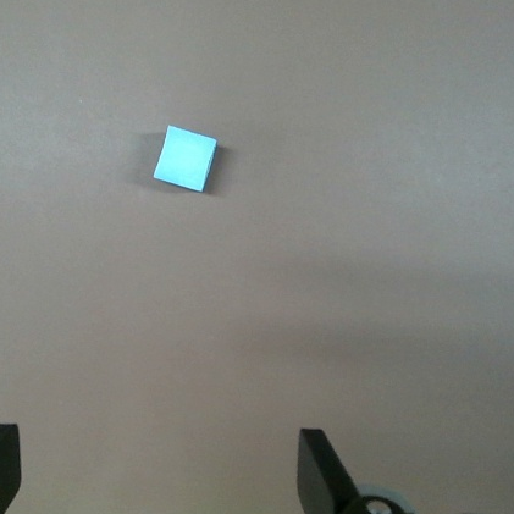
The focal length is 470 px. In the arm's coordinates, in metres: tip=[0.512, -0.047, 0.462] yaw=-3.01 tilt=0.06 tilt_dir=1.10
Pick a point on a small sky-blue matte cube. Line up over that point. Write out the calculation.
Small sky-blue matte cube: pixel (187, 154)
Going straight down, the gripper lands at: (193, 276)
Offset right in the image ≈ -0.003 m
Offset up in the image ≈ 0.148 m
Image right, in the arm's axes = (cos(yaw), sin(yaw)) = (cos(-3.01), sin(-3.01)) = (-0.991, -0.131)
Image up, in the arm's axes = (-sin(yaw), cos(yaw)) = (0.131, -0.991)
Move = offset right × image right + offset up × image up = -0.003 × (-0.991, -0.131) + 0.148 × (0.131, -0.991) = (0.022, -0.146) m
Target = tip + move = (0.512, -0.047) + (0.022, -0.146) = (0.534, -0.193) m
Length of the move = √(0.022² + (-0.146)²) = 0.148 m
Lined up to begin with (within 0.02 m)? 0.148 ≥ 0.02, so no
